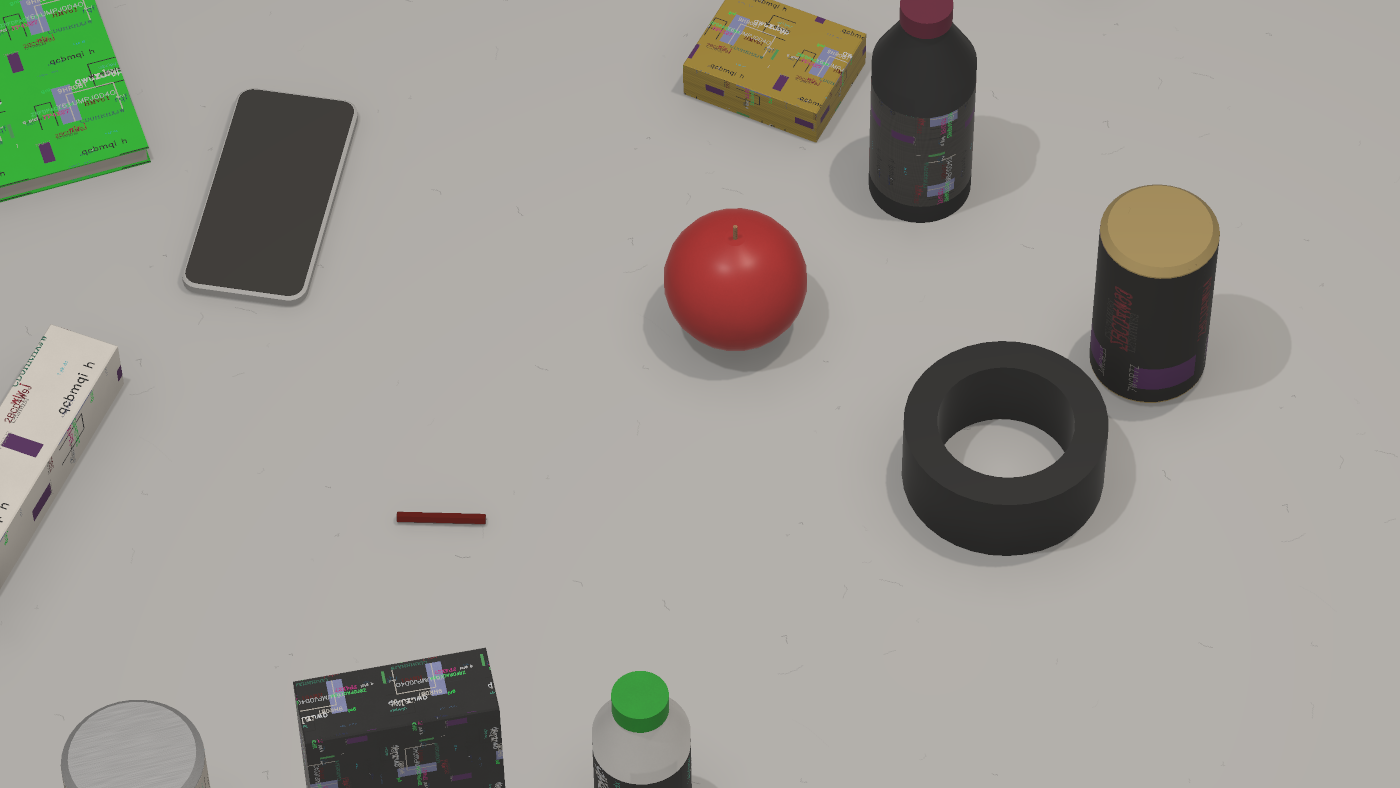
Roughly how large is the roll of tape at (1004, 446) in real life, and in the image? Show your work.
Physical span: about 12.3 cm
Opposite edges: (998, 555), (1010, 341)
Apparent span = sqrt((1010 - 998)^2 + (555 - 341)^2) = 214 px
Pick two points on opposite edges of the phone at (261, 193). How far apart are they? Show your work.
Physical span: about 7.5 cm
Opposite edges: (211, 179), (330, 214)
Apparent span = sqrt((330 - 211)^2 + (214 - 179)^2) = 124 px
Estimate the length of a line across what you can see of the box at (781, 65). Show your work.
Physical span: about 9.3 cm
Opposite edges: (701, 36), (848, 90)
Apparent span = sqrt((848 - 701)^2 + (90 - 36)^2) = 157 px
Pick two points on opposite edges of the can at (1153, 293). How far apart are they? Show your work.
Physical span: about 6.5 cm
Opposite edges: (1095, 287), (1212, 300)
Apparent span = sqrt((1212 - 1095)^2 + (300 - 287)^2) = 118 px
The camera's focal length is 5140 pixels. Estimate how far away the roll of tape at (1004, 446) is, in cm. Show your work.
Depth = focal length * physical span / apparent span = 5140 * 12.3 / 214 = 295.4 cm
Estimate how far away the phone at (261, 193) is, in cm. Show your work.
Depth = focal length * physical span / apparent span = 5140 * 7.5 / 124 = 310.9 cm
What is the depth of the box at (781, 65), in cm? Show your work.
Depth = focal length * physical span / apparent span = 5140 * 9.3 / 157 = 304.5 cm
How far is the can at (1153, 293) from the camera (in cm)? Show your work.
Depth = focal length * physical span / apparent span = 5140 * 6.5 / 118 = 283.1 cm
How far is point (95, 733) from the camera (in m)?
2.649
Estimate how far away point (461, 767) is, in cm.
261.6
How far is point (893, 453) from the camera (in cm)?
288.9
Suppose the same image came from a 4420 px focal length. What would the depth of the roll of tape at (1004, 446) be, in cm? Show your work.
Depth = focal length * physical span / apparent span = 4420 * 12.3 / 214 = 254.0 cm
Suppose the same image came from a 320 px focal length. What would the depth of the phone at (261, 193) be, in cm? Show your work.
Depth = focal length * physical span / apparent span = 320 * 7.5 / 124 = 19.4 cm
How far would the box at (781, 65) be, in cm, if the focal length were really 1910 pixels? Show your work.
Depth = focal length * physical span / apparent span = 1910 * 9.3 / 157 = 113.1 cm
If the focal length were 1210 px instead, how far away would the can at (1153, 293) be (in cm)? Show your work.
Depth = focal length * physical span / apparent span = 1210 * 6.5 / 118 = 66.7 cm
